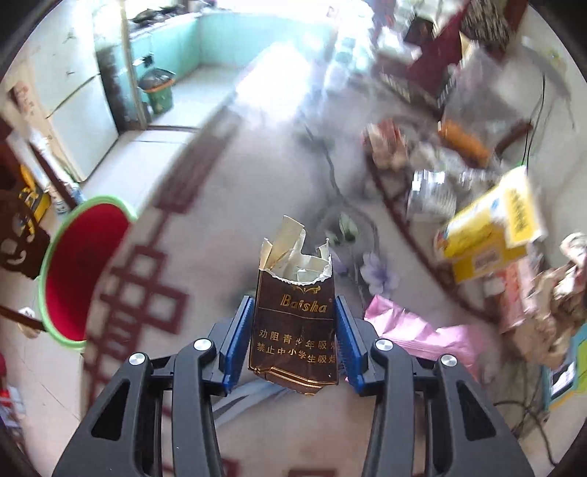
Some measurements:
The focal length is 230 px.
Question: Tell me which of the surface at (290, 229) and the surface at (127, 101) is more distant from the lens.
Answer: The surface at (127, 101) is the more distant one.

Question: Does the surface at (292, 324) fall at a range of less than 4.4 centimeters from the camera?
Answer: nope

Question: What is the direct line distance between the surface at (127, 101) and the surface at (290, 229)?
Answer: The distance is about 185.9 centimeters.

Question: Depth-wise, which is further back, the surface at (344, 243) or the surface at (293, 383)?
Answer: Looks like the surface at (344, 243).

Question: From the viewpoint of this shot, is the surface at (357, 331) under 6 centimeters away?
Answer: nope

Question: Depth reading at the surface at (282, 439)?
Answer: Close to 12.9 centimeters.

